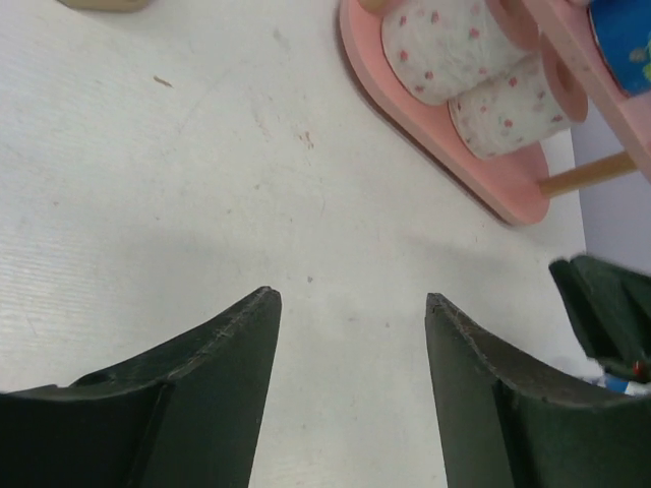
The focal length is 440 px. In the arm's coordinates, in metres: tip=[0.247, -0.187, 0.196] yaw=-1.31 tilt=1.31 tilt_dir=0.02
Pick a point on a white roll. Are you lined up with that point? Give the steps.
White roll: at (456, 41)
Where the gripper would land, going straight down: (162, 344)
Offset right in the picture ≈ 0.178 m
Offset up in the picture ≈ 0.278 m
Picture right, in the arm's axes = (cos(yaw), sin(yaw)) = (cos(-1.31), sin(-1.31)) = (0.258, -0.966)
Picture up, in the arm's axes = (-sin(yaw), cos(yaw)) = (0.966, 0.258)
Move = offset right * picture right + offset up * picture up = 0.178 * (0.258, -0.966) + 0.278 * (0.966, 0.258) = (0.314, -0.100) m
New position = tip + move = (0.247, -0.187) + (0.314, -0.100) = (0.561, -0.287) m
Length of the move = sqrt(0.314^2 + (-0.100)^2) = 0.330 m
Lined up (within 0.02 m)? 0.330 >= 0.02, so no
